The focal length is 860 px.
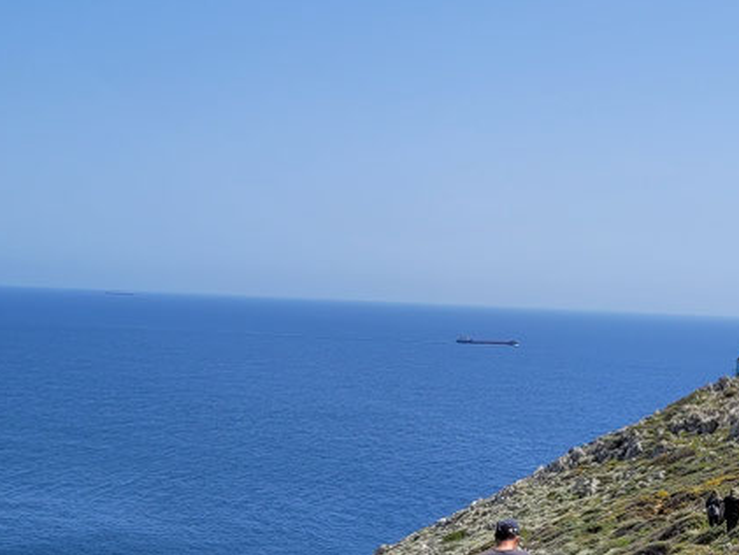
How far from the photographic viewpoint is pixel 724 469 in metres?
42.0

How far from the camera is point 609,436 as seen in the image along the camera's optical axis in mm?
59493

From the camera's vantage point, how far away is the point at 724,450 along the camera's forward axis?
48.5m

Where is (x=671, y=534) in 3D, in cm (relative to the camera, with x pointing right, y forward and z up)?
(1089, 2928, -936)

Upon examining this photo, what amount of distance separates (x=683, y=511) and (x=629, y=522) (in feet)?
9.98

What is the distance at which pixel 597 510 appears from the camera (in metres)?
42.9

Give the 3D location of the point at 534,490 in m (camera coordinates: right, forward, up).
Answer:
(10.99, 54.78, -14.18)

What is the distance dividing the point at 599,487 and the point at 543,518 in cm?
514

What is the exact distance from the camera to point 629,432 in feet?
189

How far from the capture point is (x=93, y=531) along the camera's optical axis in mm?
71842

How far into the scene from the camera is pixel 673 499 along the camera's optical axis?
37536 millimetres

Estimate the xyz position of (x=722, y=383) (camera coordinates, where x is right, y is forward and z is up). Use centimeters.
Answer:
(2662, 6107, -825)

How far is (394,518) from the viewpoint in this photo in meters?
76.0

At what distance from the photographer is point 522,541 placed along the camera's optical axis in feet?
136
